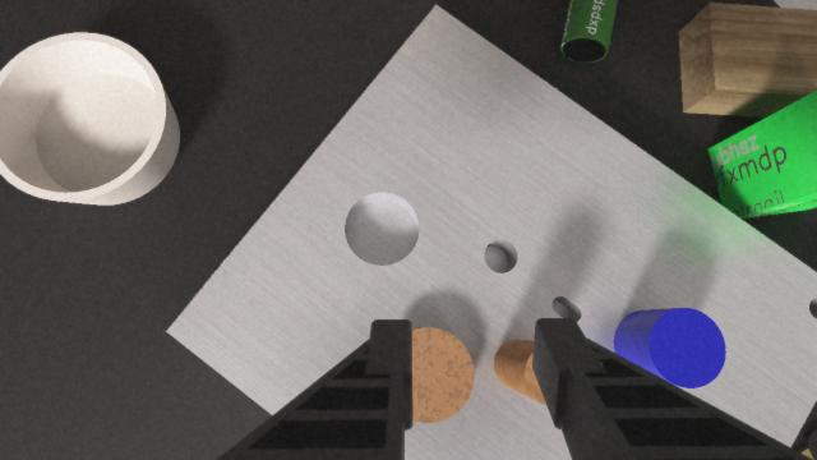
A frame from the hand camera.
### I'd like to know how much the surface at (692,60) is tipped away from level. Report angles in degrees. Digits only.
90

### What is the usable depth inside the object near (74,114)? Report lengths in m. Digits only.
0.021

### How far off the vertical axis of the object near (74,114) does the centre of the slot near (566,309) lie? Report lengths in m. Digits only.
0.205

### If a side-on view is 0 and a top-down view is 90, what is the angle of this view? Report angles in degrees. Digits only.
79

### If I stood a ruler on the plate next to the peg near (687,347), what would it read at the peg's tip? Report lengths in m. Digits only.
0.027

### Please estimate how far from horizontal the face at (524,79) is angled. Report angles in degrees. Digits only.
0

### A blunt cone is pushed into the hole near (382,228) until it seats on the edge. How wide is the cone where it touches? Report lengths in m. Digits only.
0.029

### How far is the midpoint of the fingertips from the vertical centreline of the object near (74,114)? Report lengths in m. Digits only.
0.165

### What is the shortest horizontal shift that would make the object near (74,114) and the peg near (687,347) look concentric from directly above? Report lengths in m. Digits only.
0.239

